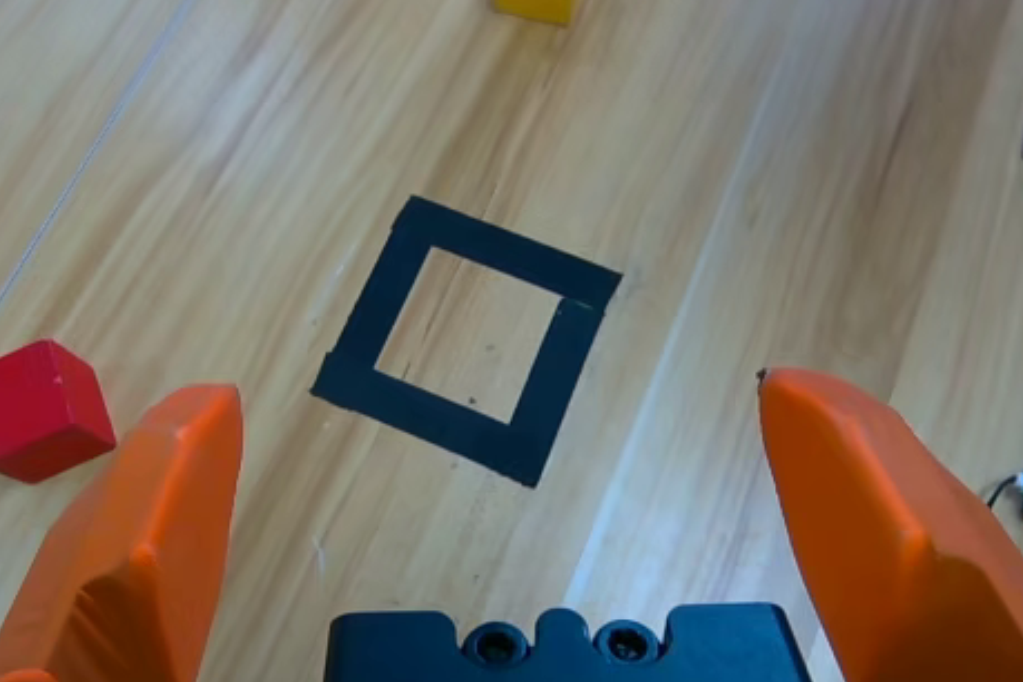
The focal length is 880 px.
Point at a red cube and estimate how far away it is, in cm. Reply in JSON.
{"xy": [36, 417], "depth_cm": 33.7}
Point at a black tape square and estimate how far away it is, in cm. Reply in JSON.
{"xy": [511, 446], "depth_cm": 36.0}
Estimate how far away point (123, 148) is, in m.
0.42
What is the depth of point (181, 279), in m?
0.40
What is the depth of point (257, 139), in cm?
41.7
